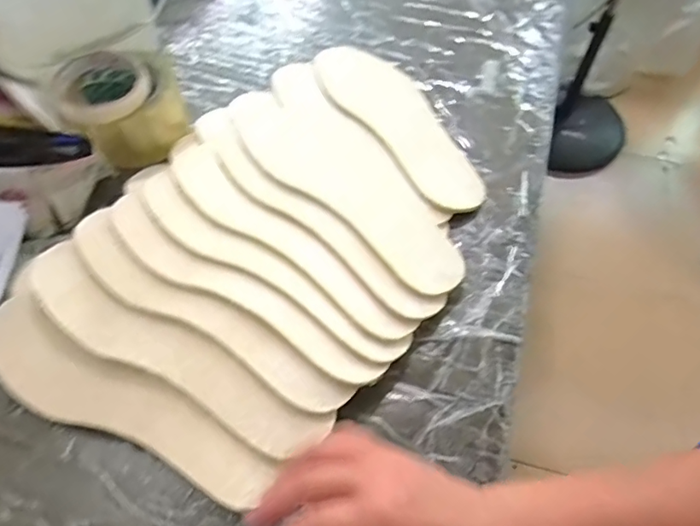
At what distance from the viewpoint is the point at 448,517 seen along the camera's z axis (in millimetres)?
280

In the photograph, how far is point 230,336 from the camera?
1.340ft

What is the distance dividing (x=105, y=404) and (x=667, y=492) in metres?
0.38

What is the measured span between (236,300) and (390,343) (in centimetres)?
12.4

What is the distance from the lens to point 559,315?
5.207 feet

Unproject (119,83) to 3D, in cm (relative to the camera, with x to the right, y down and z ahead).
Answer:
(-23.6, -18.4, 55.3)

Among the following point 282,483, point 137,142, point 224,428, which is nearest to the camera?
point 282,483

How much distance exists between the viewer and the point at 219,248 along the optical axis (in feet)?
1.46

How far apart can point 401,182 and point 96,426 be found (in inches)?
13.03

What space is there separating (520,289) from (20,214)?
43.3 centimetres

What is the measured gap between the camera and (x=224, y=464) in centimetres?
37.4

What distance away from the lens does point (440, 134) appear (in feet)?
1.85

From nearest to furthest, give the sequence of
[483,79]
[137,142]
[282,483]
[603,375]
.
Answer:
1. [282,483]
2. [137,142]
3. [483,79]
4. [603,375]

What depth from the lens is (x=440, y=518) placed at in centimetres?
27.7

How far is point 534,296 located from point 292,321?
4.422 ft

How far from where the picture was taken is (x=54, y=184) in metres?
0.47

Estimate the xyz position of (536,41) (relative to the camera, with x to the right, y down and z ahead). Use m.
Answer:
(0.225, -0.268, 0.652)

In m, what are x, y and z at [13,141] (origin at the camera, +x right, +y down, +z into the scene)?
(-0.314, -0.113, 0.503)

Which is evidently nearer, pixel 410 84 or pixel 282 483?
pixel 282 483

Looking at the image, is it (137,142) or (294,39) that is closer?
(137,142)

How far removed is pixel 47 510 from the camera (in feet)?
1.22

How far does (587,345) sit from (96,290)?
1.47m

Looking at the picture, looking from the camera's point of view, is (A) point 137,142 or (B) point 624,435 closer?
(A) point 137,142
